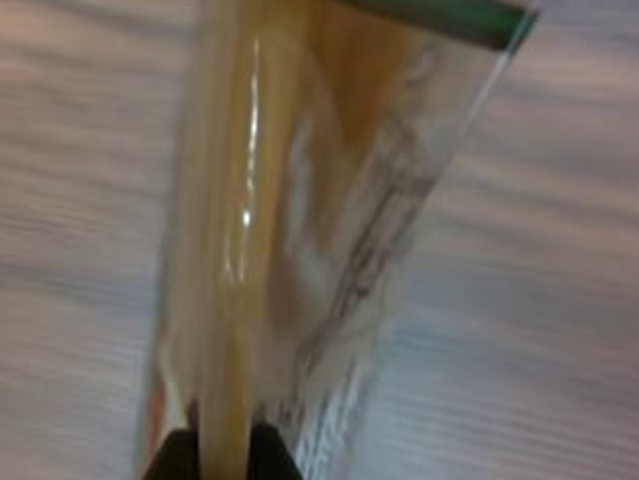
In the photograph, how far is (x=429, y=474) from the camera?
0.189m

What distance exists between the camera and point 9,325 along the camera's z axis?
0.590 ft

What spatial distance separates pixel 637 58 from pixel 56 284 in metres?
0.147

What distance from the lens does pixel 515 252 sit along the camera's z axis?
16.1 cm

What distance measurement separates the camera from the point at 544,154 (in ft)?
0.495

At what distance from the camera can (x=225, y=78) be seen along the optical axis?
14.7 centimetres

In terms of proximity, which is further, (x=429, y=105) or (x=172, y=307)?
(x=172, y=307)

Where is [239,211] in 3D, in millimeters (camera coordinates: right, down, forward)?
(-20, -7, 159)

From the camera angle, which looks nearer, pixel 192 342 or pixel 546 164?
pixel 546 164

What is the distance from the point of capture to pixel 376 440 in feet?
0.609

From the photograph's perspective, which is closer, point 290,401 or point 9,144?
point 9,144

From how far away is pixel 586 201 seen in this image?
155 mm

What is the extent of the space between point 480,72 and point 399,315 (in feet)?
0.200

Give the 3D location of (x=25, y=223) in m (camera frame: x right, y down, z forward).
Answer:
(-0.078, -0.004, 0.166)

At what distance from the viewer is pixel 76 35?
0.478ft

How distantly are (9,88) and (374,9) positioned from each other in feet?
0.290

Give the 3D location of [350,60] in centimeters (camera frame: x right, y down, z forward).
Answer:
(0.6, -3.9, 14.4)

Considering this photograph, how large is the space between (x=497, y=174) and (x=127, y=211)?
3.47 inches

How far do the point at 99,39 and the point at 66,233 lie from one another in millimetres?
52

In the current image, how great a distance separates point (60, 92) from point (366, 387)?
10.8cm

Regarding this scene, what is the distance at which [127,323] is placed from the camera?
17.7cm
